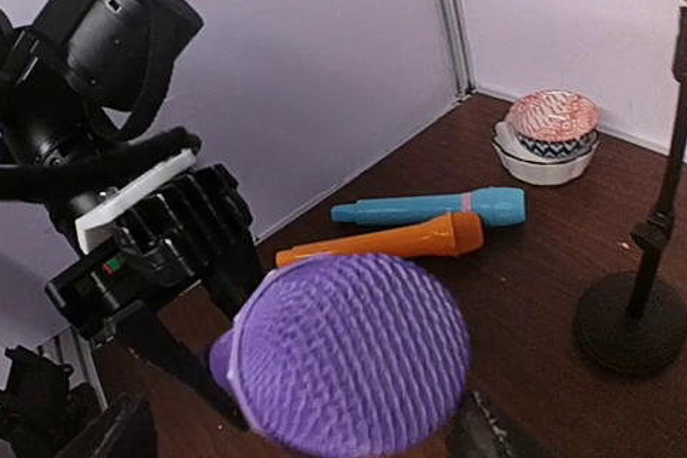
Operator: To reach the purple microphone seen at <340, 363>, does the orange microphone seen at <451, 235> need to go left or right, judging by the image?
Robot: left
Operator: The orange microphone seen at <451, 235> stays where it is. Does the black stand seen at <632, 317> need to be moved left or right to reach it?
Robot: left
Operator: Should the gripper move up or down in the image if it needs to get away from the purple microphone seen at <340, 363>?
Robot: down
